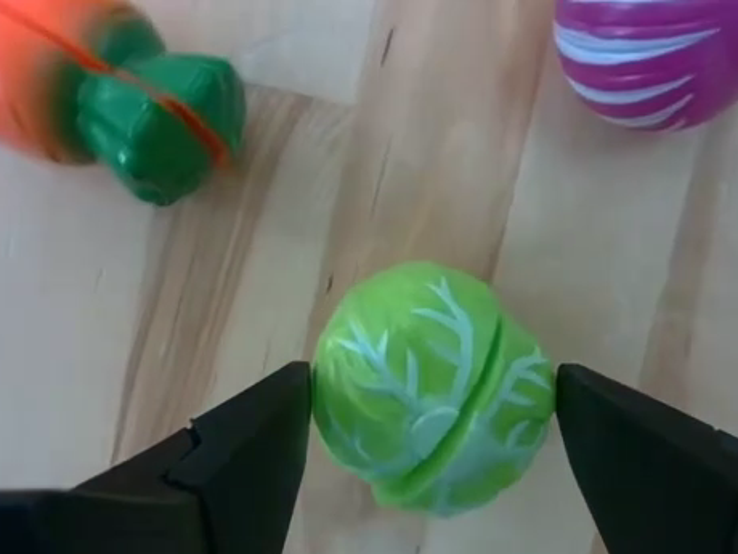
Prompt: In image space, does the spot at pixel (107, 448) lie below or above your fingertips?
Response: below

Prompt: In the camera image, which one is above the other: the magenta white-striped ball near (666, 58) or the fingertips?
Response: the magenta white-striped ball near (666, 58)

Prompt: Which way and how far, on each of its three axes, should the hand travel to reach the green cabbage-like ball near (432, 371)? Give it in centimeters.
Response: 0.1 cm to the left, then 0.5 cm up, then 0.4 cm back

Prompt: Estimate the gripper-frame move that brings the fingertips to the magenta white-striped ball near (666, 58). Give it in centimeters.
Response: 5.2 cm to the right, then 6.6 cm up, then 2.9 cm forward

